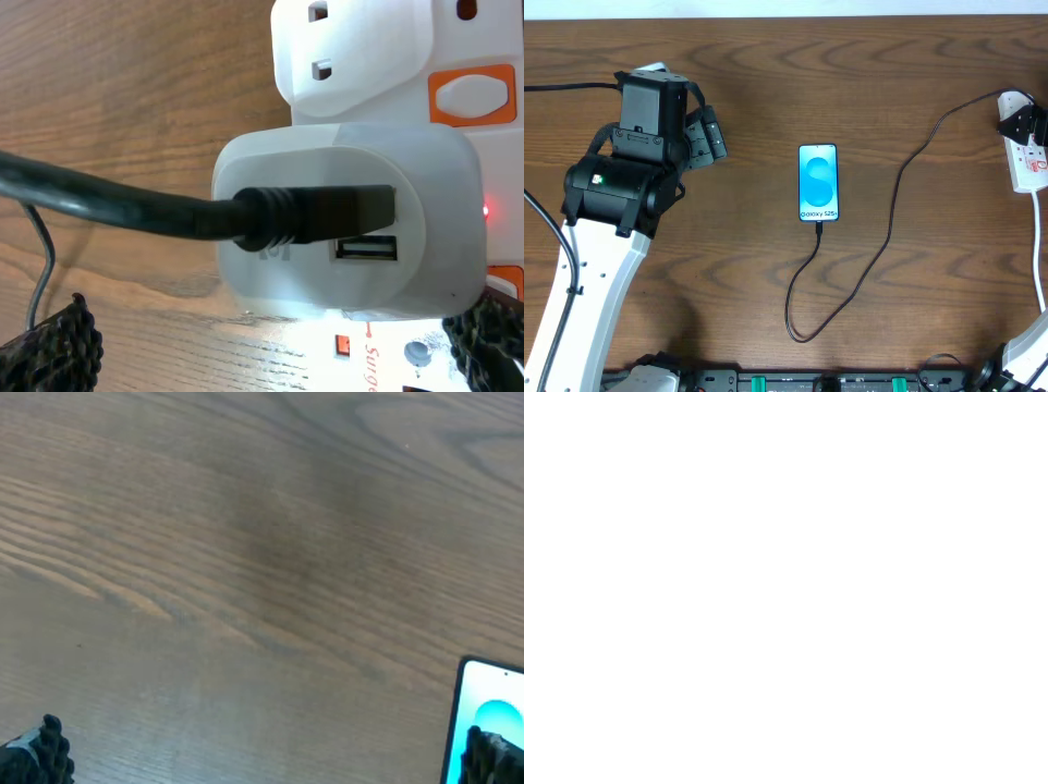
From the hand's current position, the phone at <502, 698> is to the right.
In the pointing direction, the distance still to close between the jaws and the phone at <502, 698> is twenty-three centimetres.
